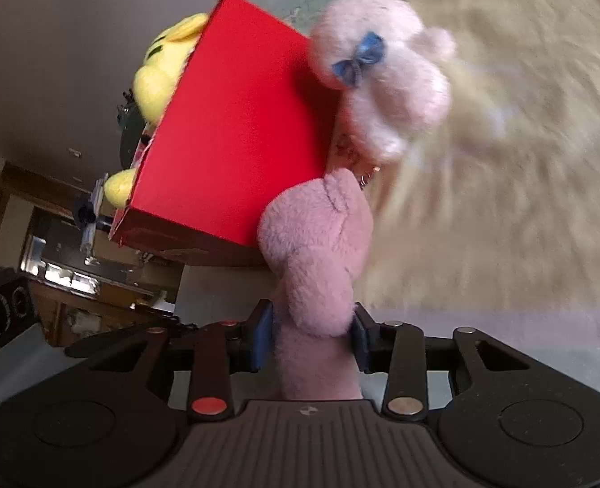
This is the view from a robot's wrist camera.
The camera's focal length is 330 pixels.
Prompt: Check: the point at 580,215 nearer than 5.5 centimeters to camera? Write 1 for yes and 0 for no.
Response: 0

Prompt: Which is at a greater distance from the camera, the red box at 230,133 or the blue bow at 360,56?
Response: red box

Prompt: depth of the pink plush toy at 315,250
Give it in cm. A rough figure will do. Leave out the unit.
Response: 13

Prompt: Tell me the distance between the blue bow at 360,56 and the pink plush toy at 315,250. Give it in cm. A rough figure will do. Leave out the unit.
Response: 12

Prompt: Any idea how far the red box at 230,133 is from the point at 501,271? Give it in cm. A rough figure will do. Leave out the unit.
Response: 18

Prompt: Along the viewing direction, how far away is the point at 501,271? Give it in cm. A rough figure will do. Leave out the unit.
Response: 12

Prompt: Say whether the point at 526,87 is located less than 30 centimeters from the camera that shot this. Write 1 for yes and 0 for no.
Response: 1

